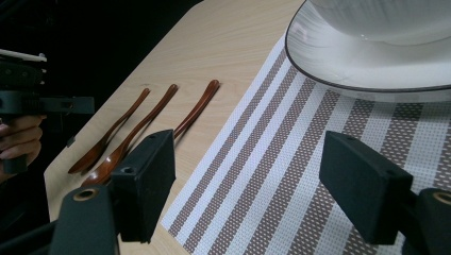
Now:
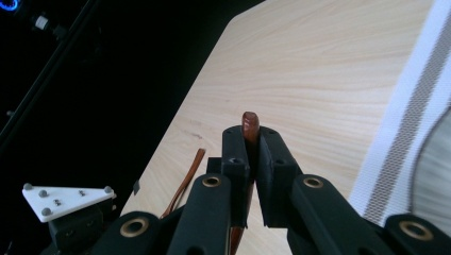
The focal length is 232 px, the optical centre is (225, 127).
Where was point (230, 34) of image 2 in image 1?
[189, 16]
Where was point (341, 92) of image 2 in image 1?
[265, 25]
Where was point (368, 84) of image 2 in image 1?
[282, 16]
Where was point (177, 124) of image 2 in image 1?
[125, 85]
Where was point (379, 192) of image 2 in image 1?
[277, 65]
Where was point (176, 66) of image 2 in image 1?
[132, 56]
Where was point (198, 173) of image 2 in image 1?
[140, 107]
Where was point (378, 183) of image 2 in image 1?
[277, 60]
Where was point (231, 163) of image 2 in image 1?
on the gripper
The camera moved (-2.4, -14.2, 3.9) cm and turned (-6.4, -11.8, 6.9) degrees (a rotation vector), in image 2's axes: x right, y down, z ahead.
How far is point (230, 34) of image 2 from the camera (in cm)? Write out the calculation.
Match in image 1: (189, 16)
Lens distortion: small
Without the rotation = (189, 16) rotated by (6.4, 11.8, -6.9) degrees = (221, -13)
Disparity in y = -13 − 34 = -47 px
Pixels from centre = -13 − 127 = -140 px
Depth = (focal length × move down − pixels from centre × move ahead) / disparity = (232 × (-14.2) − (-140) × 3.9) / (-47) = (-3294.4 − (-546)) / (-47) = -2748.4 / (-47) = 58.5 cm
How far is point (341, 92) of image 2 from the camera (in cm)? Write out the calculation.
Match in image 1: (265, 25)
Lens distortion: small
Without the rotation = (265, 25) rotated by (6.4, 11.8, -6.9) degrees = (305, -22)
Disparity in y = -22 − 92 = -114 px
Pixels from centre = -22 − 127 = -149 px
Depth = (focal length × move down − pixels from centre × move ahead) / disparity = (232 × (-14.2) − (-149) × 3.9) / (-114) = (-3294.4 − (-581.1)) / (-114) = -2713.3 / (-114) = 23.8 cm
